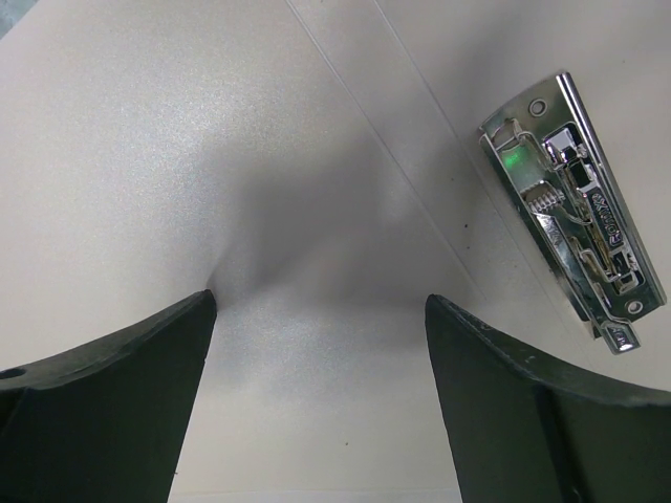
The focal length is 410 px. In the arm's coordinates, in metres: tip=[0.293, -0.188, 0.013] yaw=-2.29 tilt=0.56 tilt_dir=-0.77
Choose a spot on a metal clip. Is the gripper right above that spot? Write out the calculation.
Metal clip: pixel (539, 141)
Going straight down, the gripper lands at: (317, 297)
Gap right in the image: about 0.073 m
Gap up in the image: about 0.057 m
Image right, in the arm's axes = (cos(yaw), sin(yaw)) = (cos(-2.29), sin(-2.29)) = (-0.659, -0.752)
Image up, in the arm's axes = (-sin(yaw), cos(yaw)) = (0.752, -0.659)
Move = gap right * image right + gap up * image up = 0.073 * (-0.659, -0.752) + 0.057 * (0.752, -0.659) = (-0.005, -0.092) m
New position = tip + move = (0.293, -0.188) + (-0.005, -0.092) = (0.288, -0.280) m
Distance to move = sqrt((-0.005)^2 + (-0.092)^2) = 0.092 m
Lined up (within 0.02 m)? 0.092 >= 0.02, so no
